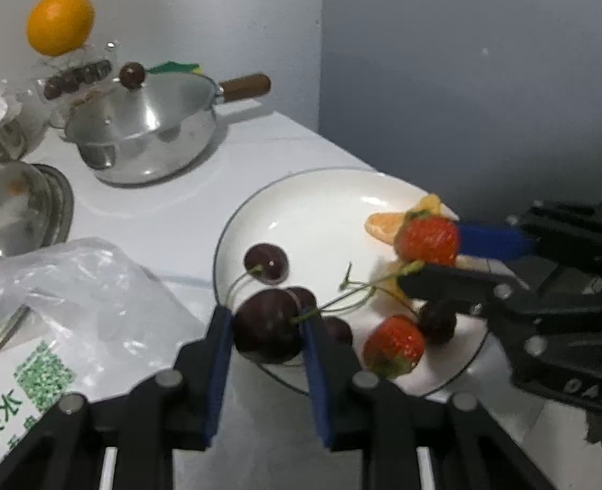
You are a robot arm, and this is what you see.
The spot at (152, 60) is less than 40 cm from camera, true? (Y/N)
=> N.
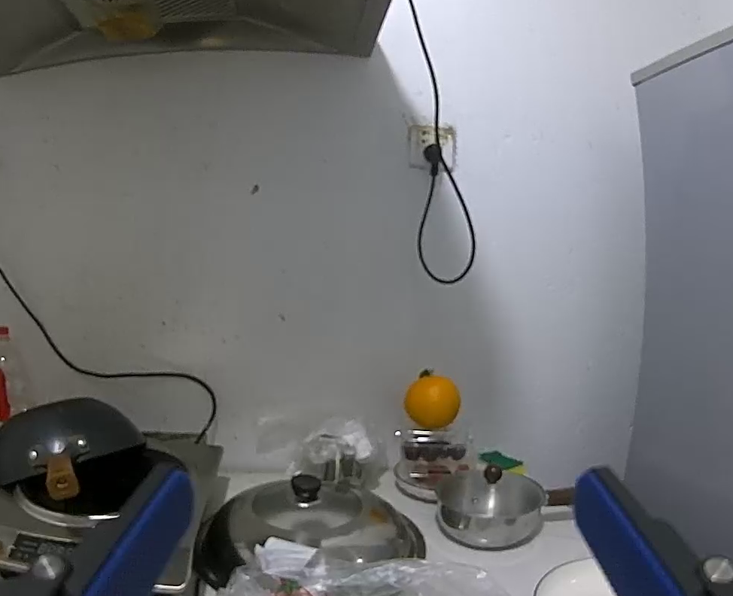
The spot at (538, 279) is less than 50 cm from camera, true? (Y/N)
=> N.
